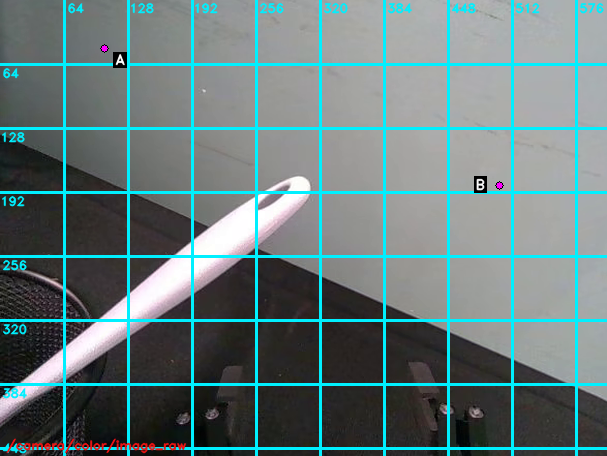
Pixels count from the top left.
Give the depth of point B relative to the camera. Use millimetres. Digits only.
621
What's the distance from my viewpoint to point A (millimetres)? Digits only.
681
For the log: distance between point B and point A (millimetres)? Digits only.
683
